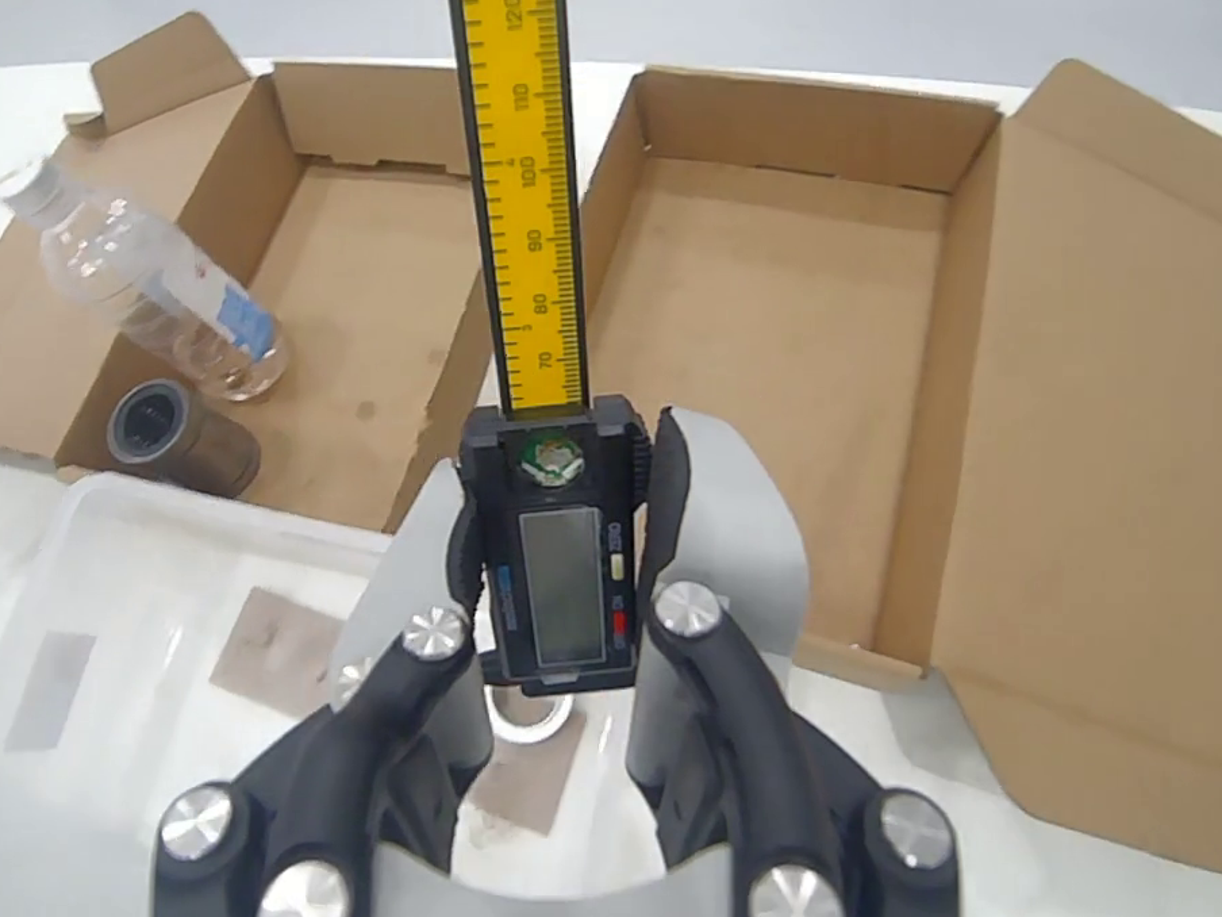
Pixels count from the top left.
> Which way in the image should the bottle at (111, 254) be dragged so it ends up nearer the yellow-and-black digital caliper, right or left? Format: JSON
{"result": "right"}
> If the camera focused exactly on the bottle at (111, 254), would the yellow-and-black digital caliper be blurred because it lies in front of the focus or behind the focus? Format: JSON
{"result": "in front of the focus"}
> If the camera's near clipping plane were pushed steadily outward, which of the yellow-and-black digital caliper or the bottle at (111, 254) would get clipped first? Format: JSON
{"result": "the yellow-and-black digital caliper"}
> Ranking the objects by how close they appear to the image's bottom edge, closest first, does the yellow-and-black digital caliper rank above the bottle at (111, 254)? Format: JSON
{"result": "yes"}
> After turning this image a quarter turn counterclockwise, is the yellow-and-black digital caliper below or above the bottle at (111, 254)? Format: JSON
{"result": "above"}
